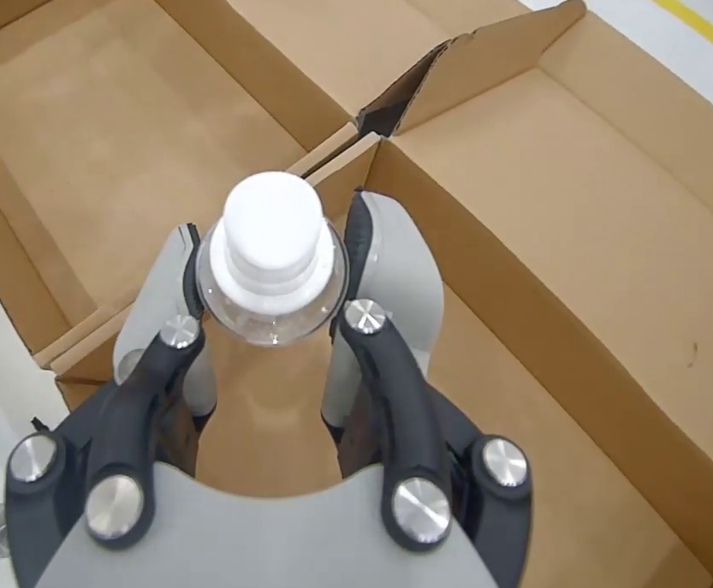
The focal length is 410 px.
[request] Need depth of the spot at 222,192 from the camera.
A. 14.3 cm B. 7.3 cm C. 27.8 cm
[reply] C
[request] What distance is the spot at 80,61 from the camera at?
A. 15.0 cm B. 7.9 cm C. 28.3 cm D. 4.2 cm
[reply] C
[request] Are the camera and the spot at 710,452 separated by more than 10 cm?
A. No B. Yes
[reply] B
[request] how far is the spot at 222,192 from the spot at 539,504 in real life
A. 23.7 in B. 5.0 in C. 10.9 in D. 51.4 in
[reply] C
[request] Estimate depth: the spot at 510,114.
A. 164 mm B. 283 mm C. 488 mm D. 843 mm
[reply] B
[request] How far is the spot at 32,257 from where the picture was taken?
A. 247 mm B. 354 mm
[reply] A
